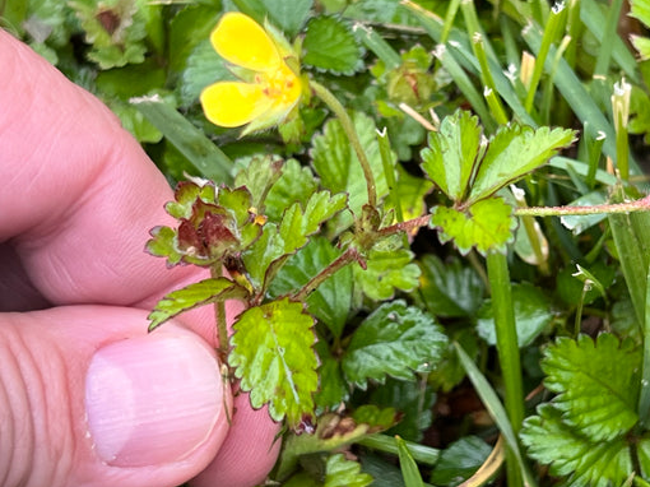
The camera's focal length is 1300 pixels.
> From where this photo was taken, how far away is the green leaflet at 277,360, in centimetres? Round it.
roughly 14 centimetres
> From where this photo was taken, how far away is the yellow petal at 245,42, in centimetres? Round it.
roughly 16 centimetres
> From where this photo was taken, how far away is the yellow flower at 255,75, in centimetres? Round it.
roughly 16 centimetres
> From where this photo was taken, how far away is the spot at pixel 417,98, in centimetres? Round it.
roughly 18 centimetres
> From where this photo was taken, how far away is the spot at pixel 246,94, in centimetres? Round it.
roughly 16 centimetres
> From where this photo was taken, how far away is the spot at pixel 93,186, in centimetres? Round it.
roughly 17 centimetres
